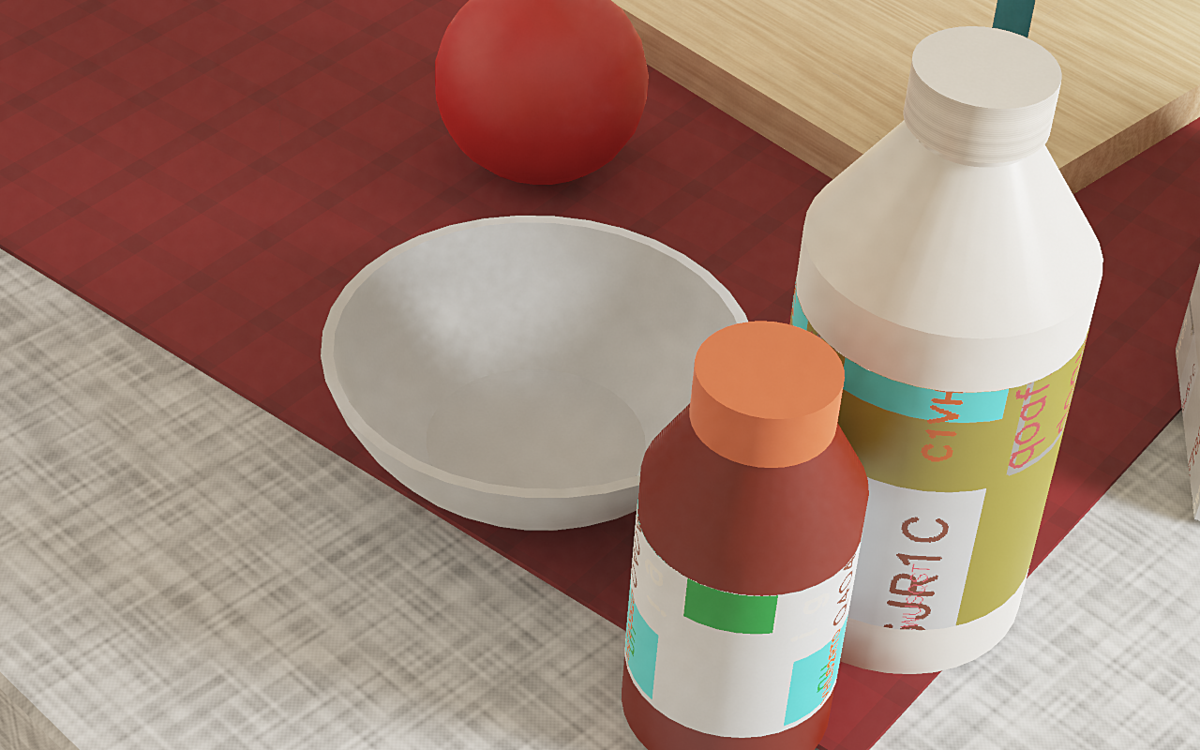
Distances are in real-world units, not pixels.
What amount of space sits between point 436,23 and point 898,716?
0.308 m

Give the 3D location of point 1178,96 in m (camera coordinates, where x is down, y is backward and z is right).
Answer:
(-0.085, -0.691, 0.176)

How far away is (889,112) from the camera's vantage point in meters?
0.676

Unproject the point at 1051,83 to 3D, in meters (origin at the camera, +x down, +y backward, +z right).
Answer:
(-0.058, -0.451, 0.090)

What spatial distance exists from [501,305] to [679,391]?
5.4 centimetres

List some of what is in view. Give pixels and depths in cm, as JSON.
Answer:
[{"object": "bowl", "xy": [521, 364], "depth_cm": 59.4}]

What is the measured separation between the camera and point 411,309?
583 mm

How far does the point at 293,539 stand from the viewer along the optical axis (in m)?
0.550

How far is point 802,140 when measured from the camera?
2.216 ft

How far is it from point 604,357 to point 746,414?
0.155 m

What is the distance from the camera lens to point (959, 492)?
0.488m

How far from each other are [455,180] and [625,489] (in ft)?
0.572

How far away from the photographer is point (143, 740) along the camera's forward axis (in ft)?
1.644

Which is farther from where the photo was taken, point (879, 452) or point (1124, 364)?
point (1124, 364)

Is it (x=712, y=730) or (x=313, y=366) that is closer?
(x=712, y=730)

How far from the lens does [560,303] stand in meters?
0.596

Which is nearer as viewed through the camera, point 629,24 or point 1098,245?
point 1098,245

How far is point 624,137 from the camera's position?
64.6 cm
